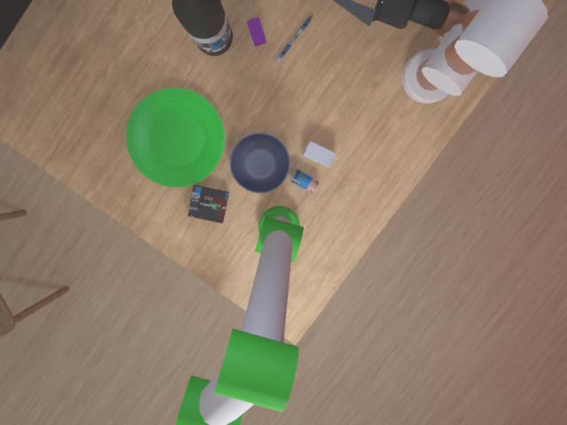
distance camera the point at column 411, row 86
In m, please. Tell me briefly. About 1.076 m from the camera.
For this image, determine the depth of the pencil near column 292, row 40. In m, please. Tell me briefly. Maybe 1.088 m.
Estimate, in the real 3D scene, the distance from the pencil near column 292, row 40 to the battery near column 305, row 181. In m, please. Tell me briefly. roughly 0.325 m
If you measured from the camera, would the battery near column 305, row 181 or the point at column 528, row 167 be closer? Tell me briefly. The battery near column 305, row 181, I think.
Which one is farther, camera-wise: the point at column 89, row 231 or the point at column 320, row 235? Tell me briefly. The point at column 89, row 231, I'd say.
